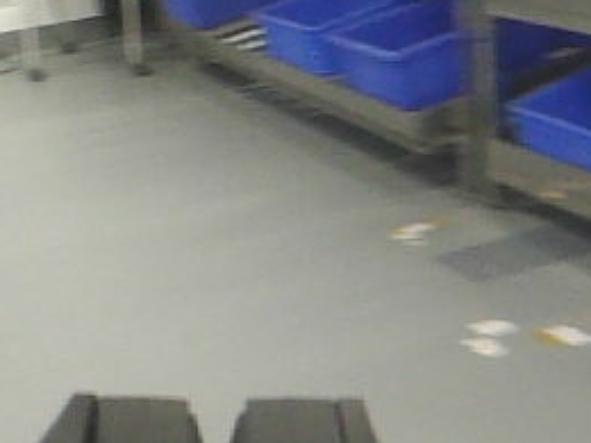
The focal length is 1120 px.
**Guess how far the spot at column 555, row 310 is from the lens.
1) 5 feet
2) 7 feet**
2

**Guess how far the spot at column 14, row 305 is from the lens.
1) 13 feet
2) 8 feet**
2

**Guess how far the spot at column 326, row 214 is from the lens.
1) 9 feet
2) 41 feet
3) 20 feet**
1

